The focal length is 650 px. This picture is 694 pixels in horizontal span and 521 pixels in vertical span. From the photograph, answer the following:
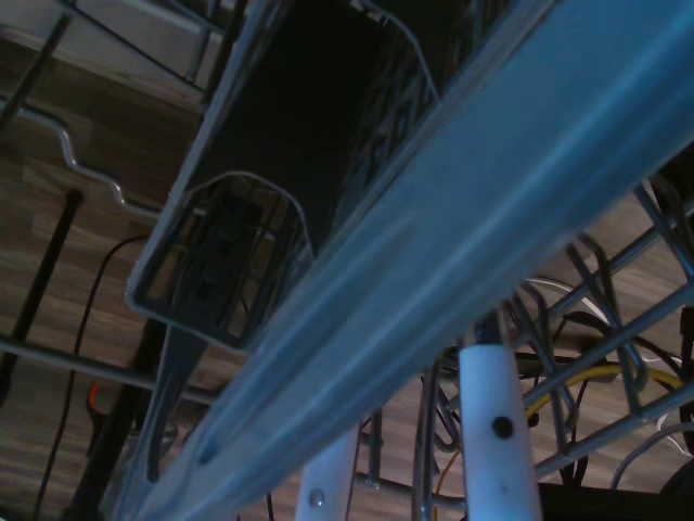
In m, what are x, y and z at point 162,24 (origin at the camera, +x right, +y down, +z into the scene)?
(-0.188, -0.232, 0.634)

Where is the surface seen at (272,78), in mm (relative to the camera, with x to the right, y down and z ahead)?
(-26, -58, 204)

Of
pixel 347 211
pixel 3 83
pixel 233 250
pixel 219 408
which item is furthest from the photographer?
pixel 3 83

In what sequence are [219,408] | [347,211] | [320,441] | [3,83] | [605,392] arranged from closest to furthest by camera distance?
[320,441]
[219,408]
[347,211]
[3,83]
[605,392]

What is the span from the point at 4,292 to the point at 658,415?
155.3 cm

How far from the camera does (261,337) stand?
19.9 cm

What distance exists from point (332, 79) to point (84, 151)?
3.481 ft

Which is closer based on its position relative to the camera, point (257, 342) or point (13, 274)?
point (257, 342)

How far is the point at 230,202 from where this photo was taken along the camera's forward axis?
24.5cm

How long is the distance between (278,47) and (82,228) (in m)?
1.199

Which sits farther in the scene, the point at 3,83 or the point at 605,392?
the point at 605,392

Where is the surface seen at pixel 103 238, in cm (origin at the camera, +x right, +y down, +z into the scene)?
(-50.8, -5.2, 131.6)

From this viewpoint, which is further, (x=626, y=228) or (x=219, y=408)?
(x=626, y=228)

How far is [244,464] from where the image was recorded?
0.081 meters

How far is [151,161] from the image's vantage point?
1.173m

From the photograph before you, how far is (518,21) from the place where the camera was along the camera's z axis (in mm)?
127

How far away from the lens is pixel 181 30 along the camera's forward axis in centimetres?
63.8

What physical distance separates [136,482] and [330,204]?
0.088 meters

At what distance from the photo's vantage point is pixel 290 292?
0.614ft

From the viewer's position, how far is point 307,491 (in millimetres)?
196

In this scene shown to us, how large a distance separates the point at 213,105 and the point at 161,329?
1.838 feet

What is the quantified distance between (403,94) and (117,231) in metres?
1.229

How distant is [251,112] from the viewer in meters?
0.190
